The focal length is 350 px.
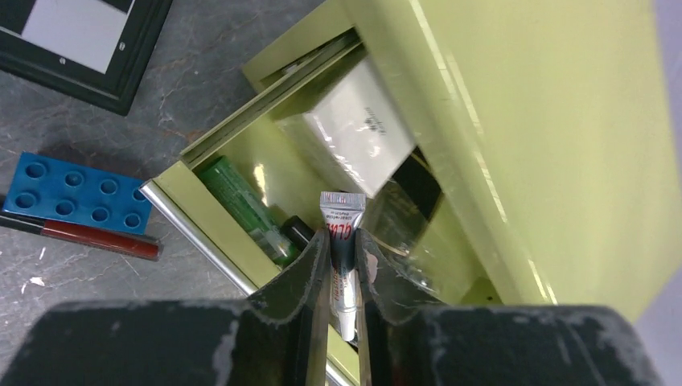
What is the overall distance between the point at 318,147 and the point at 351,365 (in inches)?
4.49

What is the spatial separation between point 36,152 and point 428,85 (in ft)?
0.75

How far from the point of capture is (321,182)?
0.729ft

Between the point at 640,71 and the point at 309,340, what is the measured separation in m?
0.23

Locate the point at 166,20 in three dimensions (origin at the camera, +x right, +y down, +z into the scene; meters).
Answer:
(-0.123, -0.119, 0.236)

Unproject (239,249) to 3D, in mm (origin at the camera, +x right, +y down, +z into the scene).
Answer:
(-45, 23, 144)

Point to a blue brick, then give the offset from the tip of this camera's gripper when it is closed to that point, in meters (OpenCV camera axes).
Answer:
[76,193], offset (-0.144, -0.019, 0.037)

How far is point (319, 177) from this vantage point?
22.0 centimetres

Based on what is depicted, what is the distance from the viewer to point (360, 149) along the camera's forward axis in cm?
17.9

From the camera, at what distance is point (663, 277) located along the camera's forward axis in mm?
242

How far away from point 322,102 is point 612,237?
18.9cm

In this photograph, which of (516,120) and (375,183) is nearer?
(516,120)

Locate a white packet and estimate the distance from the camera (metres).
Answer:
(354,129), 0.175 metres

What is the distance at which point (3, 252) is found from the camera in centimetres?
20.2

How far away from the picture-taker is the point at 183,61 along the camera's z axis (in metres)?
0.24

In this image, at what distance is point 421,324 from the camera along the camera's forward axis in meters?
0.04

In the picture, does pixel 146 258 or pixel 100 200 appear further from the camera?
pixel 146 258

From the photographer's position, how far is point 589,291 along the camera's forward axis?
20.8cm

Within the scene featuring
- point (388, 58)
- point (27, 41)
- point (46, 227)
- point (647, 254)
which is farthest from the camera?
point (647, 254)

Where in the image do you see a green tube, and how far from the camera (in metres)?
[241,205], 0.182 metres
